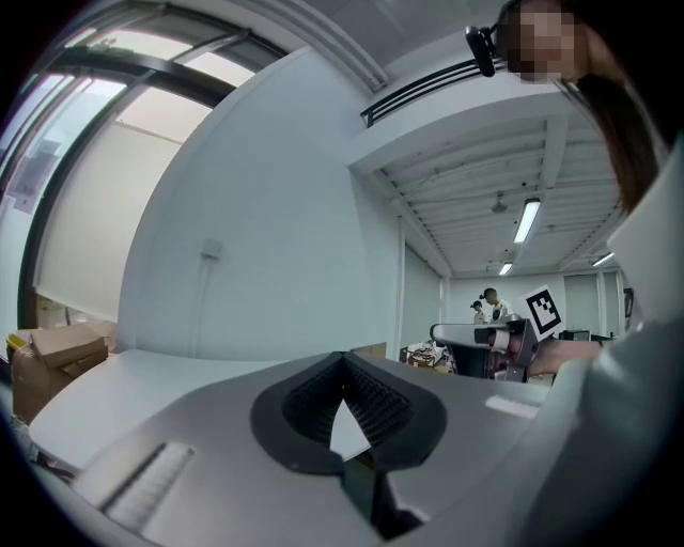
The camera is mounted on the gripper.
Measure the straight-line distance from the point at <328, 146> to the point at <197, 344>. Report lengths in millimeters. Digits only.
1746

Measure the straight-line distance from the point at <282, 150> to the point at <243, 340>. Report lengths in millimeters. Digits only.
1227

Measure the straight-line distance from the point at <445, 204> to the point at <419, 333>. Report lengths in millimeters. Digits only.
2641

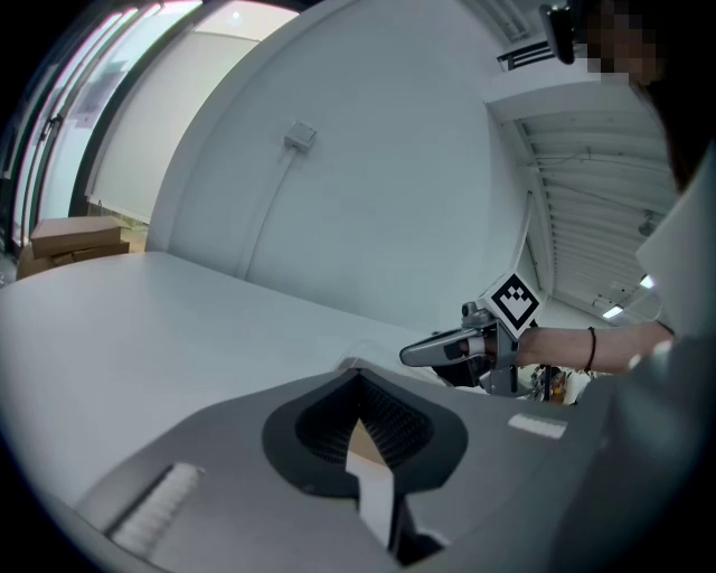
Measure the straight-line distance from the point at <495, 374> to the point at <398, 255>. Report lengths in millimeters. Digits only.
609

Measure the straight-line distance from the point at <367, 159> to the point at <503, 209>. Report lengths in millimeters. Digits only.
1281

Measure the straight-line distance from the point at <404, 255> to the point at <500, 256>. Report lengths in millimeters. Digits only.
1155

